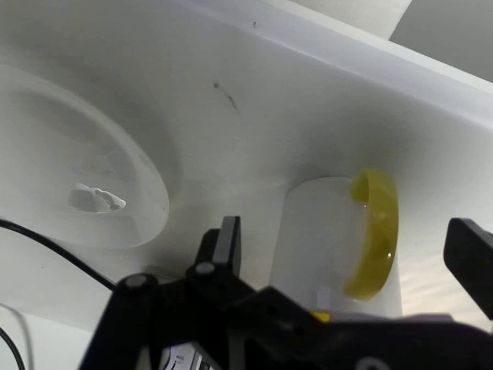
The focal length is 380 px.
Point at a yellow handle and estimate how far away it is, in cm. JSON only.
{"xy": [374, 191], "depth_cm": 19.5}
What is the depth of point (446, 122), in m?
0.21
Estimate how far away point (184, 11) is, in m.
0.19
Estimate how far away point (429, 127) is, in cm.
21.2
